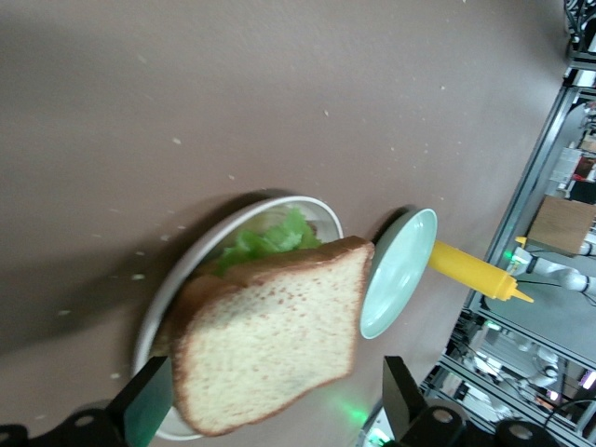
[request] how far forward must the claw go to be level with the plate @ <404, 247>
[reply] 376 mm
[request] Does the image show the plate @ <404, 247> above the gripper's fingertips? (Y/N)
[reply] Y
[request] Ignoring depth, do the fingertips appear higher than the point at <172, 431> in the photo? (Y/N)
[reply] Y
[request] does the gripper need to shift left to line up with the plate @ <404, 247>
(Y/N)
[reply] N
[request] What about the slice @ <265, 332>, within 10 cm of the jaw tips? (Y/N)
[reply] Y
